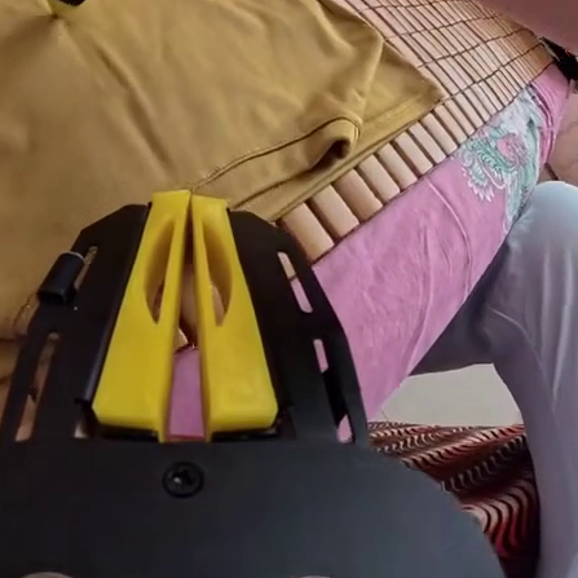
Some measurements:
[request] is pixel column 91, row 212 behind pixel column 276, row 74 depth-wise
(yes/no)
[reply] no
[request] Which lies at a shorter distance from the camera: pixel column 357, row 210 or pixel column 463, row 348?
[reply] pixel column 357, row 210
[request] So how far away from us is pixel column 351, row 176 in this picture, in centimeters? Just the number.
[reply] 25.7
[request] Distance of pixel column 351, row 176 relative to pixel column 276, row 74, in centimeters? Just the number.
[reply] 9.8
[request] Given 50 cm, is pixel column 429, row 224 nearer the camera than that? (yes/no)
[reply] yes
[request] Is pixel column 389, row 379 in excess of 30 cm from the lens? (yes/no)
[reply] no
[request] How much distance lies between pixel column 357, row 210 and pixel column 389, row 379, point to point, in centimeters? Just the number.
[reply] 12.0
